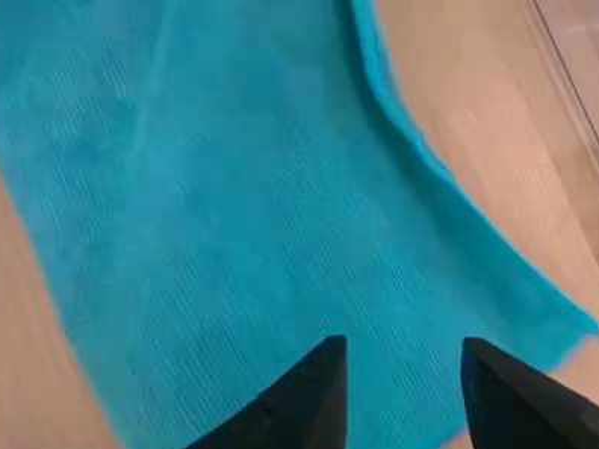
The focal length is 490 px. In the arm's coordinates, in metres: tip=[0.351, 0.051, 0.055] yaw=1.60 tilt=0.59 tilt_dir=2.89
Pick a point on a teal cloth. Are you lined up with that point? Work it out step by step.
Teal cloth: at (254, 224)
Going straight down, the gripper lands at: (362, 360)
Offset right in the image: about -0.040 m
Offset up in the image: about 0.047 m
Image right, in the arm's axes = (cos(yaw), sin(yaw)) = (cos(1.60), sin(1.60)) = (-0.029, 1.000)
Image up, in the arm's axes = (-sin(yaw), cos(yaw)) = (-1.000, -0.029)
Move = offset right * image right + offset up * image up = -0.040 * (-0.029, 1.000) + 0.047 * (-1.000, -0.029) = (-0.046, -0.041) m
New position = tip + move = (0.351, 0.051) + (-0.046, -0.041) = (0.305, 0.010) m
Length of the move = sqrt((-0.046)^2 + (-0.041)^2) = 0.062 m
Lined up (within 0.02 m)? 0.062 >= 0.02, so no
